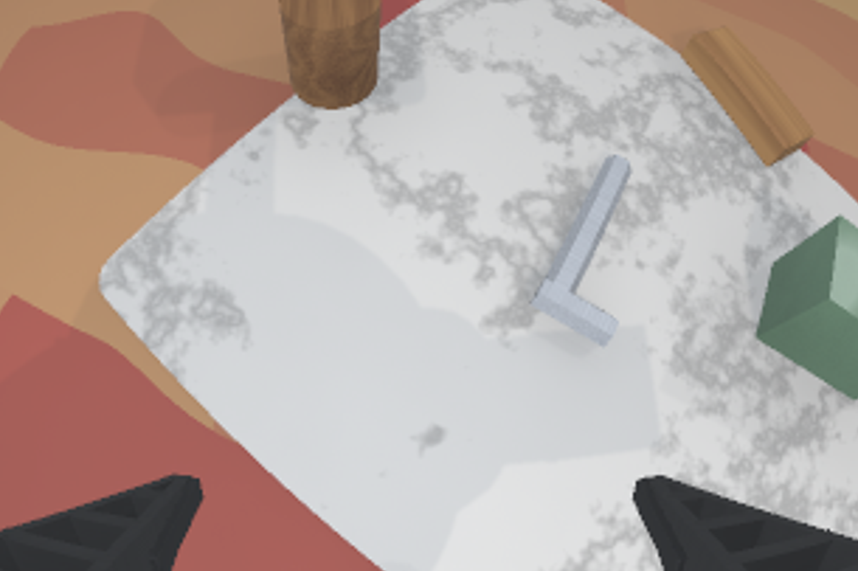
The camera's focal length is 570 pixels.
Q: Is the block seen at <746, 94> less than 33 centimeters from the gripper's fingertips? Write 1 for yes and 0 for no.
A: 1
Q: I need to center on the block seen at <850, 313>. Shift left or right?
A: right
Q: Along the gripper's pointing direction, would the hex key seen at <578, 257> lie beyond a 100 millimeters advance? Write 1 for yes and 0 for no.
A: 0
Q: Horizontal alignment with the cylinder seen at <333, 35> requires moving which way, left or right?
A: left
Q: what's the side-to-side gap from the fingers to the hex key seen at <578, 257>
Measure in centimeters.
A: right by 4.3 centimeters
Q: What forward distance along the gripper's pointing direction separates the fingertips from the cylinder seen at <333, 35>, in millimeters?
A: roughly 72 millimeters
